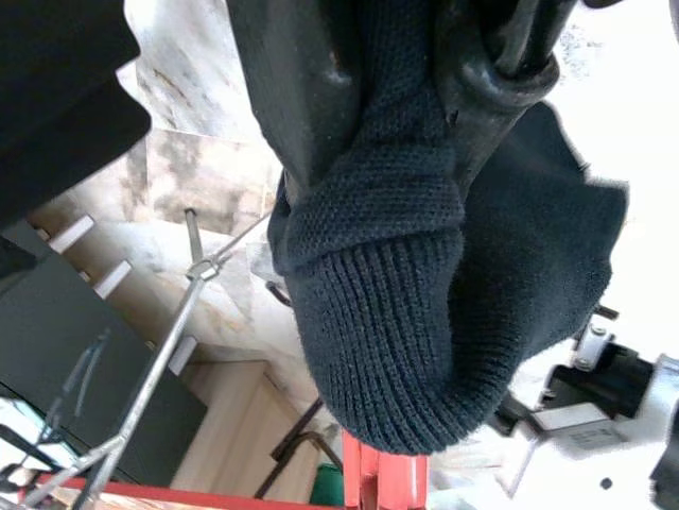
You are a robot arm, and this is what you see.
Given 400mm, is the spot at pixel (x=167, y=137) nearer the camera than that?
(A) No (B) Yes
A
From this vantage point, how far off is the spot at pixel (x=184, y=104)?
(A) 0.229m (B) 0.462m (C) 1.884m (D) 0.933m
D
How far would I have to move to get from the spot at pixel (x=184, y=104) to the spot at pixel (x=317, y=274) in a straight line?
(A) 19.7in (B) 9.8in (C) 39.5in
C
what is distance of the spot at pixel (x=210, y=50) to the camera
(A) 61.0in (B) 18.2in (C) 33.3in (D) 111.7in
C
